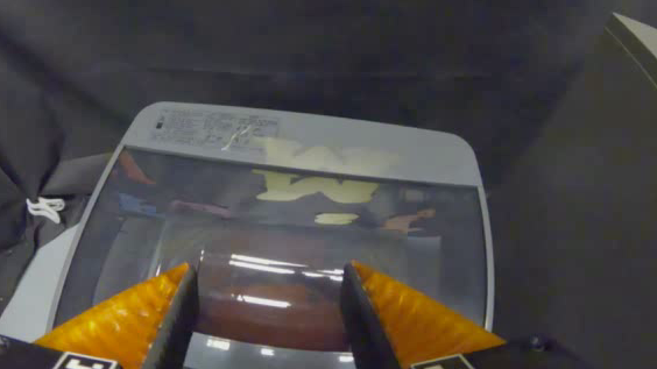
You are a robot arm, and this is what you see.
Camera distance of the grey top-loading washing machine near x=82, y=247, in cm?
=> 29.0 centimetres
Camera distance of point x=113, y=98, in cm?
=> 69.9 centimetres
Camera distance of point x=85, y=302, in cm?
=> 26.8 centimetres
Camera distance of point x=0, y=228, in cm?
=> 82.1 centimetres
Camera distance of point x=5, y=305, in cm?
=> 81.4 centimetres
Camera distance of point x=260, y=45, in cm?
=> 59.7 centimetres
